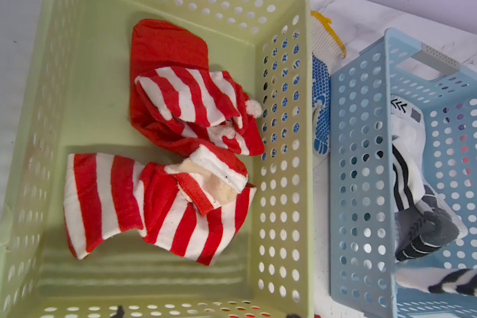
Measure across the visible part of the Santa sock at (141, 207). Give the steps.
Physical span ≈ 16.2 cm
Edge pixels: (64, 204), (246, 213)
Apparent span = √((246 - 64)² + (213 - 204)²) = 182 px
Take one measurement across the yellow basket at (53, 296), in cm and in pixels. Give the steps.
Physical span ≈ 21.1 cm
Edge pixels: (13, 153), (311, 153)
Apparent span = 311 - 13 = 298 px
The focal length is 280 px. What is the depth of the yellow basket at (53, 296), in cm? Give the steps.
Distance = focal length × physical span / apparent span = 280 × 21.1 / 298 = 19.8 cm
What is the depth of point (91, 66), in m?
0.254
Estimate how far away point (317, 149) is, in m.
0.341
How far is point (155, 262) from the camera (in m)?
0.252
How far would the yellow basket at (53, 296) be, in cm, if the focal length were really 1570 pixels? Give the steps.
Distance = focal length × physical span / apparent span = 1570 × 21.1 / 298 = 111.2 cm
